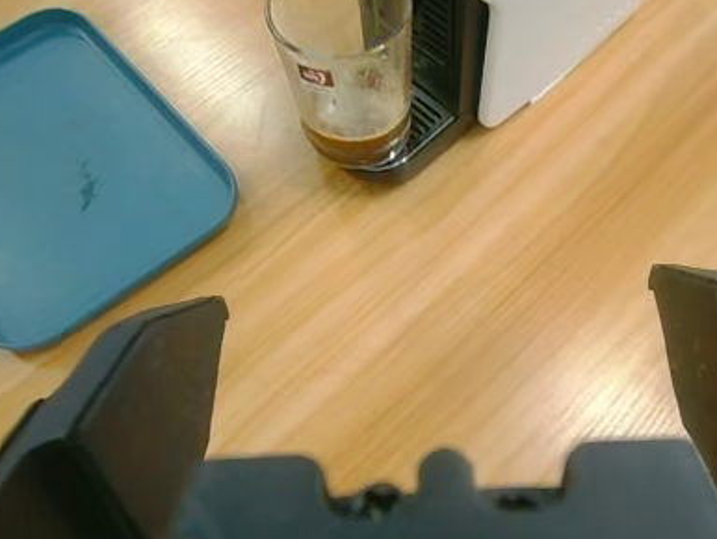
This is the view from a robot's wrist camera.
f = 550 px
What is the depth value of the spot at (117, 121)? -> 413 mm
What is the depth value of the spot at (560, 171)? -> 367 mm
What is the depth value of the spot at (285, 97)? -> 415 mm
